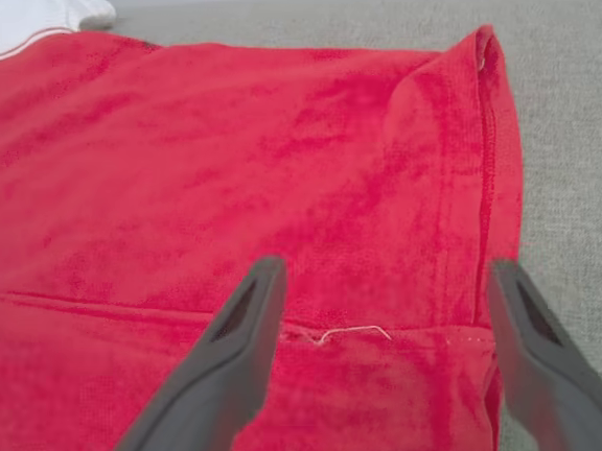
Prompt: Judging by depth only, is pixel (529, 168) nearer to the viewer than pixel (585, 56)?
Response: yes

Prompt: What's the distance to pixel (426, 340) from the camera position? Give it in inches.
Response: 6.7in

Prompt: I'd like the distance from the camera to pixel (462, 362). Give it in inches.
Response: 6.3in

